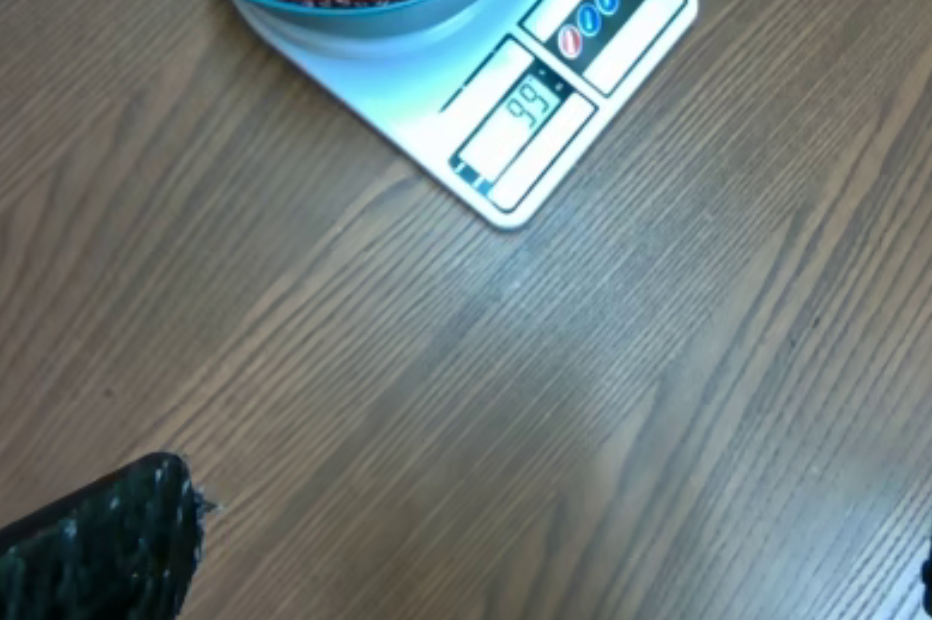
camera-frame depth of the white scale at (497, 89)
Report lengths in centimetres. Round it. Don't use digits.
thirty-six centimetres
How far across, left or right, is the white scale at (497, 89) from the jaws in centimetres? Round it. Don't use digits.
four centimetres left
